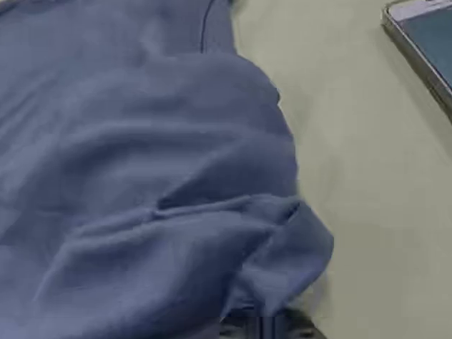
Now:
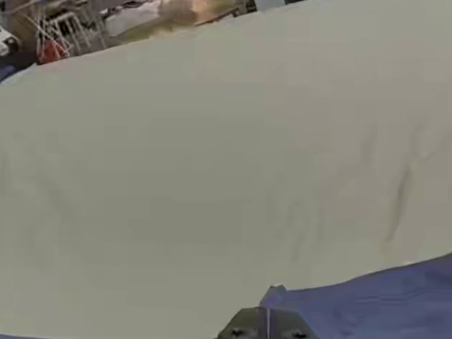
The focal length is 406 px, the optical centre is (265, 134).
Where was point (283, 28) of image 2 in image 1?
out of view
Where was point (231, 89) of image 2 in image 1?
out of view
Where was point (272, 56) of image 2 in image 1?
out of view
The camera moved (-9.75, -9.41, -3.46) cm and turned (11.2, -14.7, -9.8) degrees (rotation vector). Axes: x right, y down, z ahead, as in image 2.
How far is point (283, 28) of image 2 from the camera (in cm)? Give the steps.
In image 1: out of view, so can't triangulate
Depth ~ 88.3 cm
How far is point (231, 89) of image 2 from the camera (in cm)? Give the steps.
In image 1: out of view, so can't triangulate
Depth ~ 65.1 cm
